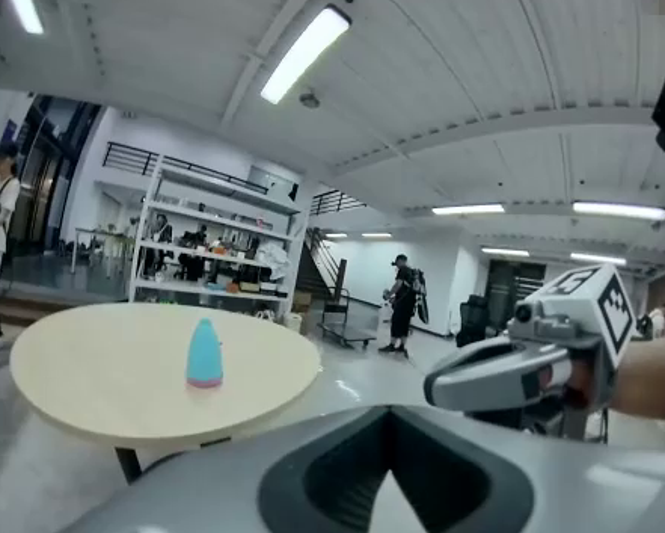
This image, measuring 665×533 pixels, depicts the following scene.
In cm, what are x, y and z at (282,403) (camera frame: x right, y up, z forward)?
(-12.2, -30.1, 46.0)

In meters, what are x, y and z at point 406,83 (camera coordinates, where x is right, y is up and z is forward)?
(0.598, 1.728, 1.777)

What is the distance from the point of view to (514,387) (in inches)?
4.27

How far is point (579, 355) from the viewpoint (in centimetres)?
9.8

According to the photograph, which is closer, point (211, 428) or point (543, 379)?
point (543, 379)

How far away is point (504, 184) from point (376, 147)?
1.99 metres

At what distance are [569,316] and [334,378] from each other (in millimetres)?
2496

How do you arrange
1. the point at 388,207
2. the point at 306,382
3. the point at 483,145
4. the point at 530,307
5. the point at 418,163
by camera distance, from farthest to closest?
the point at 388,207
the point at 418,163
the point at 483,145
the point at 306,382
the point at 530,307

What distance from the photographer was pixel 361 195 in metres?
4.45

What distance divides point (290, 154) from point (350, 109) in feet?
4.89

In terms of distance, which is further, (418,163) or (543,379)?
(418,163)

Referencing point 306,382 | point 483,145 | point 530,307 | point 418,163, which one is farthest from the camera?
point 418,163

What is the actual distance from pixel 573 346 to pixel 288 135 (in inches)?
148.99

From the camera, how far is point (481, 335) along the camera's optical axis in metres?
2.75

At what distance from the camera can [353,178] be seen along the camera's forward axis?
415.9 centimetres

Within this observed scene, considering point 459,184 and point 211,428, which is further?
point 459,184

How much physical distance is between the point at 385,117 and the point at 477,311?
2.88m

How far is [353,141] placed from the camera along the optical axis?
3006 mm

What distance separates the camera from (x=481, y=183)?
2.95 metres

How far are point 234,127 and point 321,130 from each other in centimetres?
131.8

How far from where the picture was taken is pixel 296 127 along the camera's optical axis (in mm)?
2975

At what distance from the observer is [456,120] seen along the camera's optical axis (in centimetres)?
198.9

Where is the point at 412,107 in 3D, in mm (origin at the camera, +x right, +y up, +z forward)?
(754, 1686, 2064)
